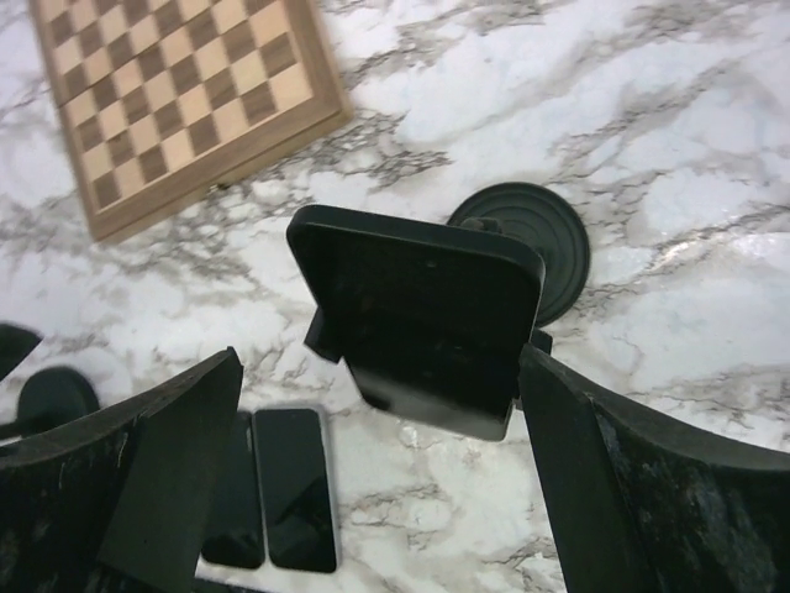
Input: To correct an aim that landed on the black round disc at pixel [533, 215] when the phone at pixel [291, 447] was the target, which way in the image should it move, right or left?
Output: Left
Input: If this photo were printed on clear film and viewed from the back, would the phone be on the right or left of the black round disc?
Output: Right
